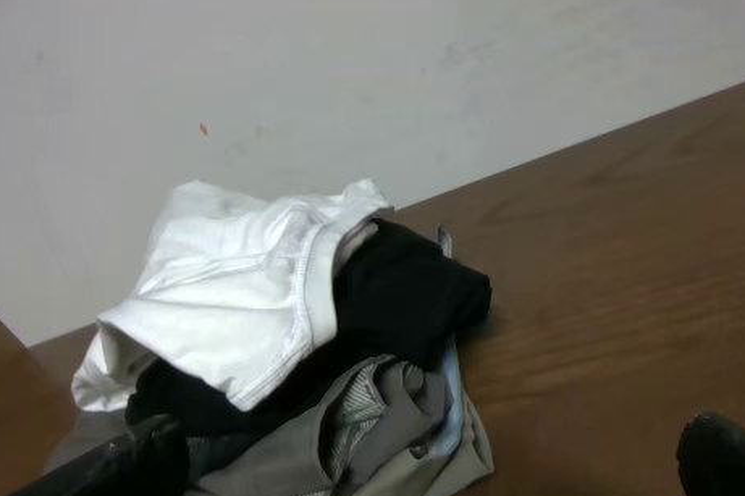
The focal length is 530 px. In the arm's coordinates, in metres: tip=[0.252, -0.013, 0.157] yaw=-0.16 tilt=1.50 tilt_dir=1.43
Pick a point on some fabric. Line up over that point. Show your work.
Fabric: pixel (411, 298)
Spot straight below the gripper: below the picture
Offset right in the picture ≈ -0.044 m
Offset up in the picture ≈ 0.190 m
Picture right, in the arm's axes = (cos(yaw), sin(yaw)) = (cos(-0.16), sin(-0.16)) = (0.987, -0.159)
Picture up, in the arm's axes = (-sin(yaw), cos(yaw)) = (0.159, 0.987)
Move = offset right × picture right + offset up × picture up = -0.044 × (0.987, -0.159) + 0.190 × (0.159, 0.987) = (-0.013, 0.195) m
Target = tip + move = (0.252, -0.013) + (-0.013, 0.195) = (0.239, 0.182) m
Distance to move = √((-0.013)² + 0.195²) = 0.195 m
Lined up before moving (within 0.02 m)? 0.195 ≥ 0.02, so no
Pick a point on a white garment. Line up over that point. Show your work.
White garment: pixel (228, 306)
Spot straight below the gripper: below the picture
Offset right in the picture ≈ -0.133 m
Offset up in the picture ≈ 0.166 m
Picture right, in the arm's axes = (cos(yaw), sin(yaw)) = (cos(-0.16), sin(-0.16)) = (0.987, -0.159)
Picture up, in the arm's axes = (-sin(yaw), cos(yaw)) = (0.159, 0.987)
Move = offset right × picture right + offset up × picture up = -0.133 × (0.987, -0.159) + 0.166 × (0.159, 0.987) = (-0.105, 0.185) m
Target = tip + move = (0.252, -0.013) + (-0.105, 0.185) = (0.147, 0.172) m
Distance to move = √((-0.105)² + 0.185²) = 0.213 m
Lined up before moving (within 0.02 m)? 0.213 ≥ 0.02, so no
